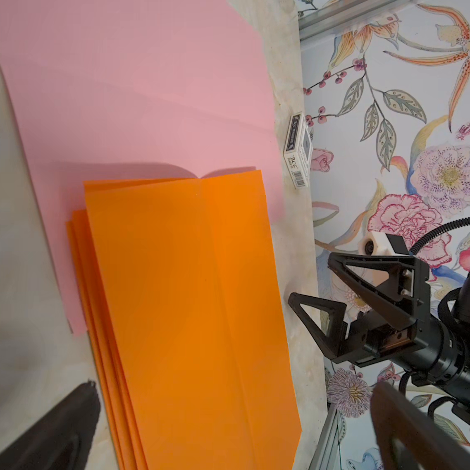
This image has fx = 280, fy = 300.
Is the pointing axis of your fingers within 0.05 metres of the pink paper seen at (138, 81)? Nope
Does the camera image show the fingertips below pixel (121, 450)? Nope
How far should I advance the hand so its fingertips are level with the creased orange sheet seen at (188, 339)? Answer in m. 0.062
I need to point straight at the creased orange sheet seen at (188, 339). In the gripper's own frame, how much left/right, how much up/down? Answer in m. left by 0.028, down by 0.036
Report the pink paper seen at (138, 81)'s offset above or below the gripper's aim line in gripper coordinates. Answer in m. up by 0.093
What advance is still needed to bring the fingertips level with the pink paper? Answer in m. 0.111
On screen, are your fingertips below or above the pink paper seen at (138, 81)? Below
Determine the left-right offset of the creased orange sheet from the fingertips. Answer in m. left by 0.028
